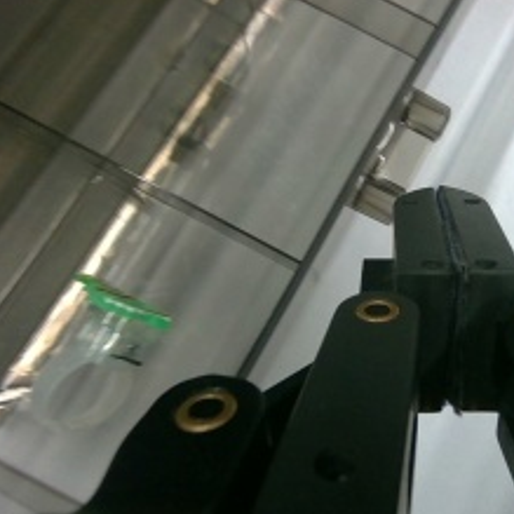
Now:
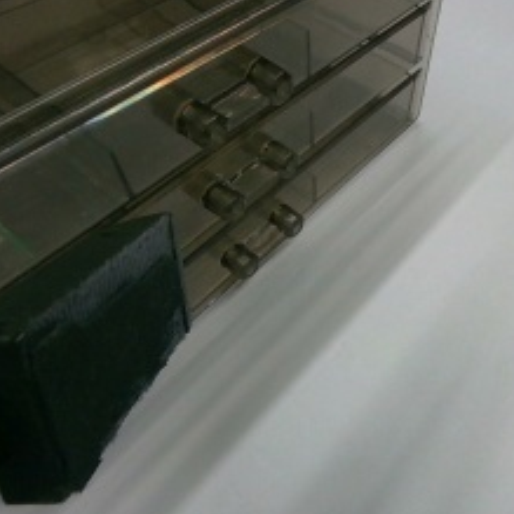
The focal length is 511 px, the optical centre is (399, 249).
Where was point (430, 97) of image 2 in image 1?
out of view
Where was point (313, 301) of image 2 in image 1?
[284, 157]
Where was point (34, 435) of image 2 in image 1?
on the gripper
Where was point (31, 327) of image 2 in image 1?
on the gripper
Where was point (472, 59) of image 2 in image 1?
out of view
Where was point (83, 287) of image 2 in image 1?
on the gripper
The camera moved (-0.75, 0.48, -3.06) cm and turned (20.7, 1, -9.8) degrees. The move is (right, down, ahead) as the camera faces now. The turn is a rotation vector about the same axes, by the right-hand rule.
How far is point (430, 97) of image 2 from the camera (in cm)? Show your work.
Same point in image 1: out of view, so can't triangulate
Estimated depth ≈ 29.0 cm
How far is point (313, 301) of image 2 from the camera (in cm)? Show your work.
Same point in image 1: (284, 157)
Lens distortion: small
Without the rotation = (284, 157) rotated by (-20.7, -1, 9.8) degrees = (277, 324)
Shift in x = 277 − 313 = -36 px
Pixels from centre = 277 − 399 = -122 px
Depth = (focal length × move right − pixels from centre × move ahead) / shift = (511 × (-0.75) − (-122) × (-3.06)) / (-36) = (-383.25 − 373.32) / (-36) = -756.57 / (-36) = 21.0 cm
